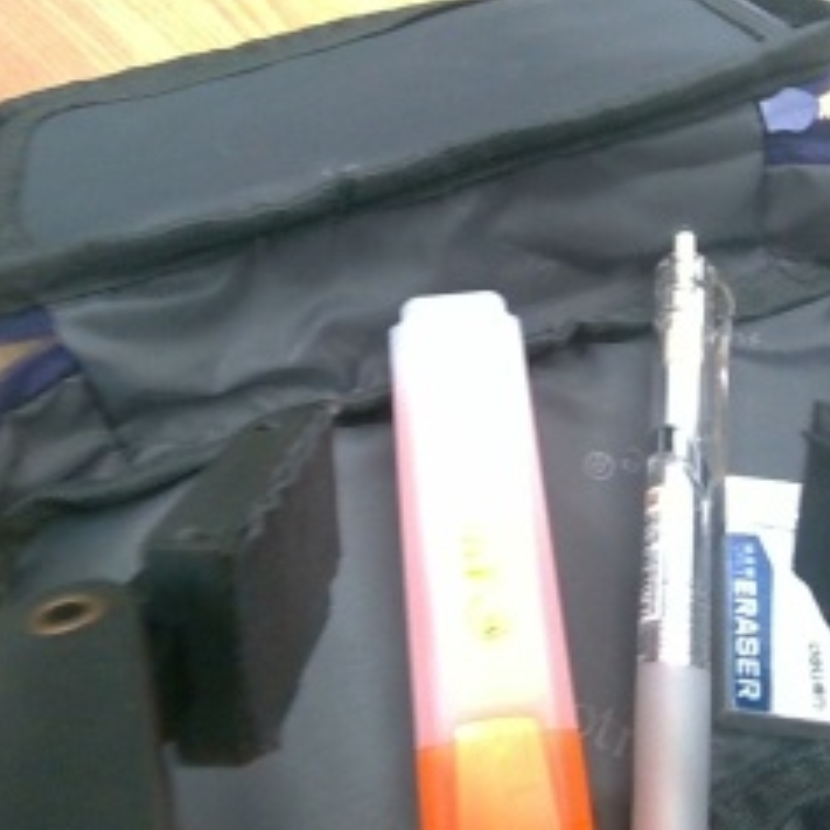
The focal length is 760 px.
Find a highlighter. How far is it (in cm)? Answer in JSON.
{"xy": [502, 765], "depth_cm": 10.8}
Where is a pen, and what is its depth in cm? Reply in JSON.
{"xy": [670, 681], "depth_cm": 11.9}
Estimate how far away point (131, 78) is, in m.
0.20
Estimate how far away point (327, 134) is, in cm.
16.9
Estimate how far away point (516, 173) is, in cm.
16.1
